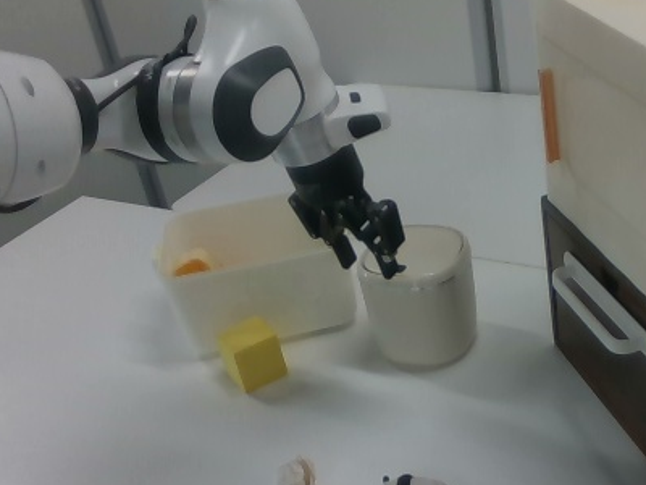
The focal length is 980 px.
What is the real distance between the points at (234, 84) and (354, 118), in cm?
15.3
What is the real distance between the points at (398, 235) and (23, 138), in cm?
46.7
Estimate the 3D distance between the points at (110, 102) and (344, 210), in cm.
26.6
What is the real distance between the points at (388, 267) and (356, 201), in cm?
9.5
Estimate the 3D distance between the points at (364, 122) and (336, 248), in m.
0.192
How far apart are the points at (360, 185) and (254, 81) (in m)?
0.203
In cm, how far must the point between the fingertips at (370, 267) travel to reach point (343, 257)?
3.4
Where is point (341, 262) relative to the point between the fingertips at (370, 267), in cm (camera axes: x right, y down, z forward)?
-3.4, -0.6, 0.6
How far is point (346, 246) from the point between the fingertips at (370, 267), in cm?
3.8
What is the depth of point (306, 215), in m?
1.099
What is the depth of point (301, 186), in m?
1.008
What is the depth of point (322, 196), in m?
1.009
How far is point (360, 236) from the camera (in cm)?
105.4
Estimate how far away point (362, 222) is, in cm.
105.2
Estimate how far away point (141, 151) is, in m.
0.903
